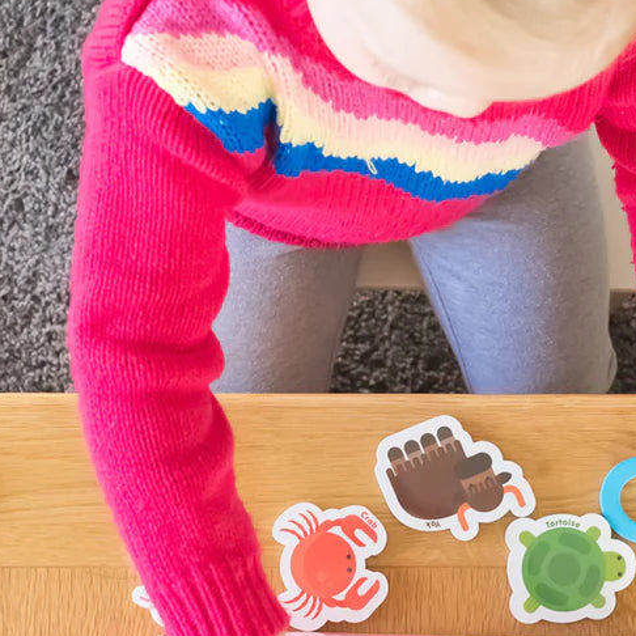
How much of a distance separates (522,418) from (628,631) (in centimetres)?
12

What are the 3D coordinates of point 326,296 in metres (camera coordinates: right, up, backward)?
(0.01, 0.02, -0.89)

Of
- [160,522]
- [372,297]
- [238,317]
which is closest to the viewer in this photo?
[160,522]

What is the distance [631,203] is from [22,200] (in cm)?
64

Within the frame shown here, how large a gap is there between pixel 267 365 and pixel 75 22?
1.65 feet

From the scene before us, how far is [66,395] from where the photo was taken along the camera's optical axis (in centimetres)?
68

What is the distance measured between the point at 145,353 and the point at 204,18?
0.53 ft

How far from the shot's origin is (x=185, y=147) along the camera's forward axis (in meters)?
0.60

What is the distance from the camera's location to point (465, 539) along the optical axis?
65 cm

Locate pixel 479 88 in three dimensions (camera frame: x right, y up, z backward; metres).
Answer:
(0.07, 0.09, -0.51)

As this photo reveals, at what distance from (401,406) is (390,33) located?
238mm

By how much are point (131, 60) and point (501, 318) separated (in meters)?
0.37

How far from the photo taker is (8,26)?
48.4 inches

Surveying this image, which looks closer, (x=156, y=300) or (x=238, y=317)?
(x=156, y=300)

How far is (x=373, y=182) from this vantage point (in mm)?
699

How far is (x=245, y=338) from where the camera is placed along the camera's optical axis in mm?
874

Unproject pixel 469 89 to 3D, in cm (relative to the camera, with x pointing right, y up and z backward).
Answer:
(6, 9, -51)

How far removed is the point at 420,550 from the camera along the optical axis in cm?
66

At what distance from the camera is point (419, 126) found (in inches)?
25.4

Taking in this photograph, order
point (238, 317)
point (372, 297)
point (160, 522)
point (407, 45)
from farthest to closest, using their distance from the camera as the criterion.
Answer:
point (372, 297) → point (238, 317) → point (160, 522) → point (407, 45)

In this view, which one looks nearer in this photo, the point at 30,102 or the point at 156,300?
the point at 156,300

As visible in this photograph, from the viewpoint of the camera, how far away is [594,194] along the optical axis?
0.87 meters

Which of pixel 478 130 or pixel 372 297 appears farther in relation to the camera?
pixel 372 297
